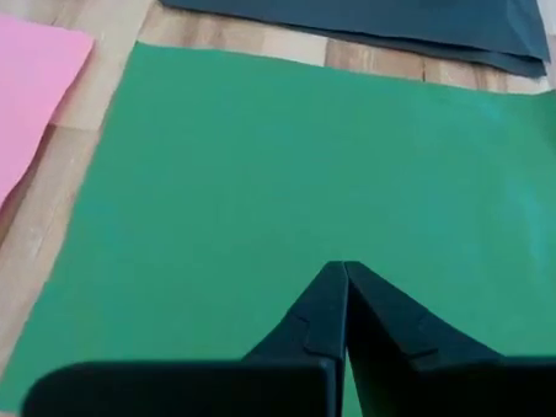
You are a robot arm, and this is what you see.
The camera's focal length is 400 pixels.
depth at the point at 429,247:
0.23 m.
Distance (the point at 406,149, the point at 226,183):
0.12 m.
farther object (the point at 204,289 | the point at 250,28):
The point at 250,28.
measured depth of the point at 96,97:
0.27 m.
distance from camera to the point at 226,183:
0.25 m.
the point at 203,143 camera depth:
0.26 m.
